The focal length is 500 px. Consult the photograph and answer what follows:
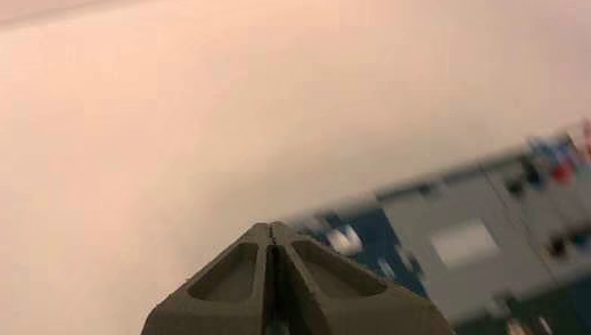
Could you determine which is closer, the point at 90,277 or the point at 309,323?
the point at 309,323

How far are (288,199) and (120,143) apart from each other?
0.594 feet

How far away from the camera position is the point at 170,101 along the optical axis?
0.524m

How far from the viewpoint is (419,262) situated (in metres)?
0.378

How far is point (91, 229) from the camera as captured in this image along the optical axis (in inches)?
17.27

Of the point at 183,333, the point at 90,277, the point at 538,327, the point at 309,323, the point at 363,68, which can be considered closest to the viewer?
the point at 183,333

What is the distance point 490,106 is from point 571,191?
0.573 feet

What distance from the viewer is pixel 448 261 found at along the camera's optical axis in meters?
0.383

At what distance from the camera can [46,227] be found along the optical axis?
0.433 m

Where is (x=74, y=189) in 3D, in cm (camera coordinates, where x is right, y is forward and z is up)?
(-21.3, 45.6, -2.2)

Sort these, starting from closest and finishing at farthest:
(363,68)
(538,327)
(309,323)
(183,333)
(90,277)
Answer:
1. (183,333)
2. (309,323)
3. (538,327)
4. (90,277)
5. (363,68)

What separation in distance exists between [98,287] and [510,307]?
0.326 m

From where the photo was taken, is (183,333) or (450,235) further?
(450,235)

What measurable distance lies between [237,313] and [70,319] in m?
0.375

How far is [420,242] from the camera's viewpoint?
0.387 metres

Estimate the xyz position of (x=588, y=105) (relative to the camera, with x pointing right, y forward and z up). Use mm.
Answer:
(333, 604, 72)

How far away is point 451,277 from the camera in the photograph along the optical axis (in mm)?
376

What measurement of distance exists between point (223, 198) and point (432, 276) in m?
0.202

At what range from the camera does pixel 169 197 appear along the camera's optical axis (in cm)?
46.7

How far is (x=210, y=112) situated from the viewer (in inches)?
20.63

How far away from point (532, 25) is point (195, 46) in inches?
16.98

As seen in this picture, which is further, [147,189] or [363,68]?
[363,68]

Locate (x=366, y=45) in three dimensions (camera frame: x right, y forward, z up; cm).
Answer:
(8.3, 60.5, 14.8)
